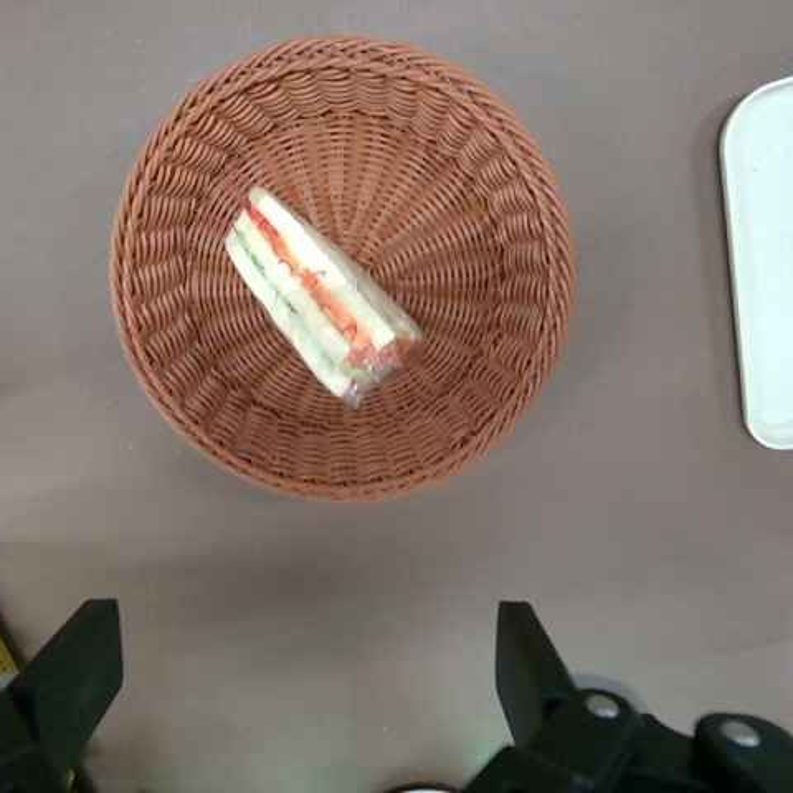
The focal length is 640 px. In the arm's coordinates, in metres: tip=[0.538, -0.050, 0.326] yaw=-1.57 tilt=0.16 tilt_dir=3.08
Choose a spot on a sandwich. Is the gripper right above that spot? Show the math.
Sandwich: at (321, 298)
Where the gripper would land: (339, 388)
Gap right in the picture ≈ -0.010 m
Gap up in the picture ≈ 0.045 m
Picture right, in the arm's axes = (cos(yaw), sin(yaw)) = (cos(-1.57), sin(-1.57)) = (0.001, -1.000)
Picture up, in the arm's axes = (-sin(yaw), cos(yaw)) = (1.000, 0.001)
Move = gap right × picture right + gap up × picture up = -0.010 × (0.001, -1.000) + 0.045 × (1.000, 0.001) = (0.045, 0.010) m
New position = tip + move = (0.538, -0.050) + (0.045, 0.010) = (0.583, -0.040) m
Length of the move = √(0.045² + 0.010²) = 0.046 m
Lined up (within 0.02 m)? 0.046 ≥ 0.02, so no
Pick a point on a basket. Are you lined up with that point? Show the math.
Basket: at (184, 397)
Where the gripper would land: (339, 388)
Gap right in the picture ≈ -0.110 m
Gap up in the picture ≈ -0.031 m
Picture right, in the arm's axes = (cos(yaw), sin(yaw)) = (cos(-1.57), sin(-1.57)) = (0.001, -1.000)
Picture up, in the arm's axes = (-sin(yaw), cos(yaw)) = (1.000, 0.001)
Move = gap right × picture right + gap up × picture up = -0.110 × (0.001, -1.000) + (-0.031) × (1.000, 0.001) = (-0.031, 0.110) m
New position = tip + move = (0.538, -0.050) + (-0.031, 0.110) = (0.507, 0.060) m
Length of the move = √((-0.031)² + 0.110²) = 0.114 m
Lined up (within 0.02 m)? 0.114 ≥ 0.02, so no
